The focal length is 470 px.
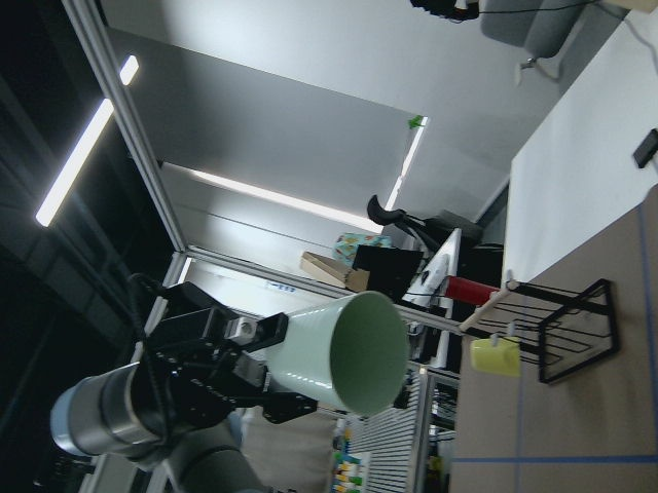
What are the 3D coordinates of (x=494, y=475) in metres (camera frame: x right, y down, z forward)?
(0.442, 0.618, 1.269)

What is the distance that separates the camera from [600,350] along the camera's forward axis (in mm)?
971

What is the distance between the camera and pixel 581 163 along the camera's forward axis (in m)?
1.370

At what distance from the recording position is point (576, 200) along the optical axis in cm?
134.5

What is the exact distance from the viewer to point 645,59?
1170 millimetres

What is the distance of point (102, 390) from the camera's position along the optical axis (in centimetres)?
46.8

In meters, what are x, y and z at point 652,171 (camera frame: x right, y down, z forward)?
(0.693, -0.158, 1.013)

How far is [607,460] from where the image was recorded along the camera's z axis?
88.4 centimetres

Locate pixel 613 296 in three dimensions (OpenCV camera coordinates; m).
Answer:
(0.598, 0.109, 0.997)

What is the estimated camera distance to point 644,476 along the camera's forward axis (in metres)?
0.790

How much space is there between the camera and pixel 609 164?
1.203 m

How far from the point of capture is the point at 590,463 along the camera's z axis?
36.75 inches
